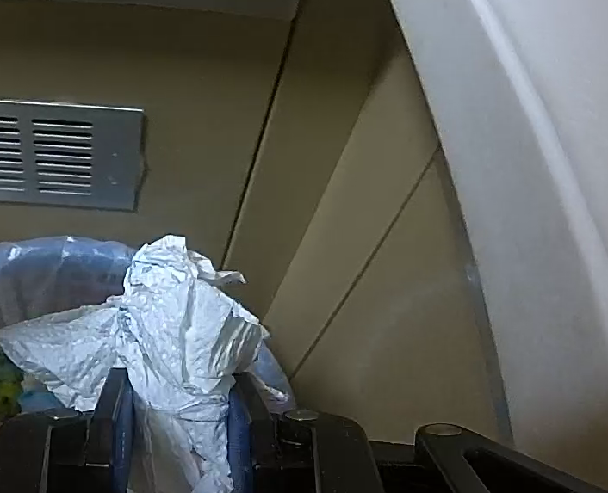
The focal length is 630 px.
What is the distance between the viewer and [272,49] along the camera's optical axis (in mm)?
276

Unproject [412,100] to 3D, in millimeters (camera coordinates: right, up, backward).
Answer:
(45, 58, -256)

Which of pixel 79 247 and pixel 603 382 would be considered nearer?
pixel 603 382

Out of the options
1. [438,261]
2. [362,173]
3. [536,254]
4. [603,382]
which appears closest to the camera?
[603,382]

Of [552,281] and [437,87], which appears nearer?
[552,281]

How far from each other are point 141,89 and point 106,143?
40 mm

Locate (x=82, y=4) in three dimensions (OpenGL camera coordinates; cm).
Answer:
(-8.9, 10.1, -24.3)

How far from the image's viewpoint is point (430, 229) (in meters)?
0.236

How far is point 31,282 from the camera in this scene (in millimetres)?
360

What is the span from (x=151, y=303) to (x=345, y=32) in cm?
18.0

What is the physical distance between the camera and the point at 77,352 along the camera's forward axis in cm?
14.0

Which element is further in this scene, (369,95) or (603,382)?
(369,95)

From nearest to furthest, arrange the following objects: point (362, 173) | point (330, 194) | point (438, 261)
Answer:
point (438, 261)
point (362, 173)
point (330, 194)

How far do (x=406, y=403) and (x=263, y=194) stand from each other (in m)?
0.162

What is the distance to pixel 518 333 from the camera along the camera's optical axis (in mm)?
136

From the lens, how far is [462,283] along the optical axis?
0.683ft

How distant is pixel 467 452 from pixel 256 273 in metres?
0.346

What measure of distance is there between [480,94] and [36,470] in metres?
0.134

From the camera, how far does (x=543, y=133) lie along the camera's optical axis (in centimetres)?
13.5

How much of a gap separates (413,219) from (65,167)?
186 mm

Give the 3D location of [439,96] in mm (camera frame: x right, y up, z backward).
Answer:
(40, 42, -180)

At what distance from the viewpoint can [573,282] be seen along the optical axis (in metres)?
0.120

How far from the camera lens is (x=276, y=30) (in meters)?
0.267
